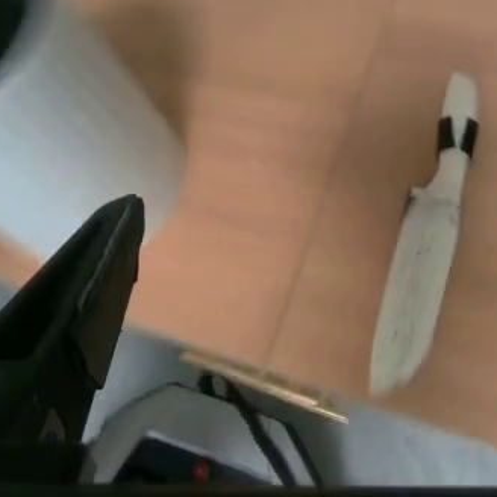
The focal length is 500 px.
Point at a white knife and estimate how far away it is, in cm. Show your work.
Pixel: (432, 211)
Opposite edges: (401, 230), (455, 243)
Apparent span = √((455 - 401)² + (243 - 230)²) = 56 px
Real span ≈ 4.1 cm
Distance = focal length × real span / apparent span = 500 × 4.1 / 56 = 36.6 cm
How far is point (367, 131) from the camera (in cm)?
43.1
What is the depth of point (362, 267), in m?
0.382
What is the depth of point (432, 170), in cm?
40.6
